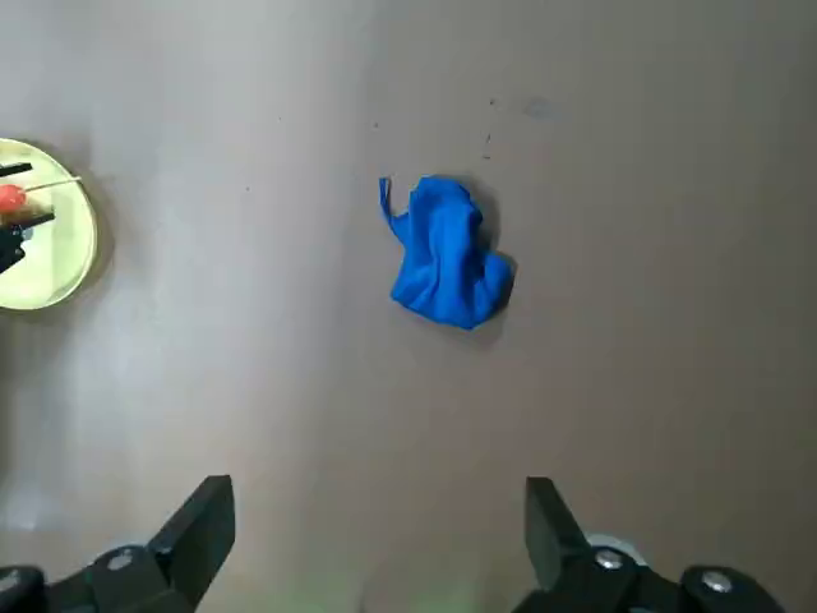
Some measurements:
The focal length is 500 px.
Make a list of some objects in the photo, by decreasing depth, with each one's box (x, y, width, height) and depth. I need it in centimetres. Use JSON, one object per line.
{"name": "pale yellow plate", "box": [0, 138, 97, 172], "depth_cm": 54.0}
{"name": "red lollipop", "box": [0, 176, 80, 39], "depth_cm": 51.4}
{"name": "blue cloth", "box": [379, 176, 133, 153], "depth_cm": 51.2}

